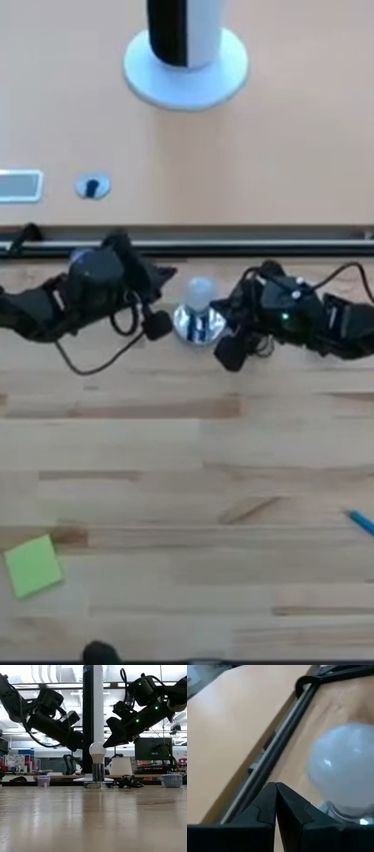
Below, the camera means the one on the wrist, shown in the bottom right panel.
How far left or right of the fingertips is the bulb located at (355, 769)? Right by 48 mm
